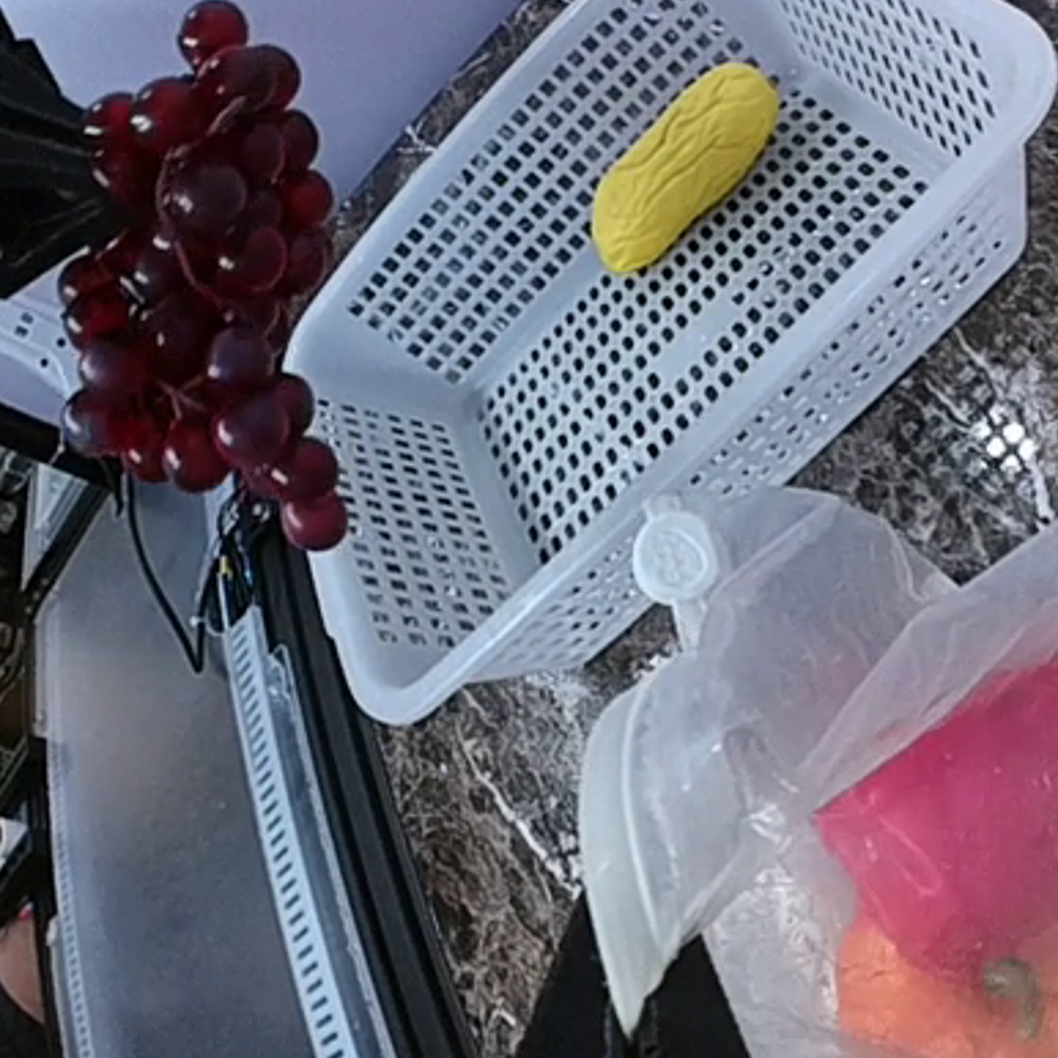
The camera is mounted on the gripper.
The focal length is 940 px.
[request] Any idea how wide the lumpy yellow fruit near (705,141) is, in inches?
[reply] I'd estimate 2 in.
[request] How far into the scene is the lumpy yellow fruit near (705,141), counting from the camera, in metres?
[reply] I'd estimate 0.43 m.
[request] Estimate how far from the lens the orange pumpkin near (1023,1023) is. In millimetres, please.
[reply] 180 mm from the camera.
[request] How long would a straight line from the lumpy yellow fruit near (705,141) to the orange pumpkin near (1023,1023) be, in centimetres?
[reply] It's about 38 cm.
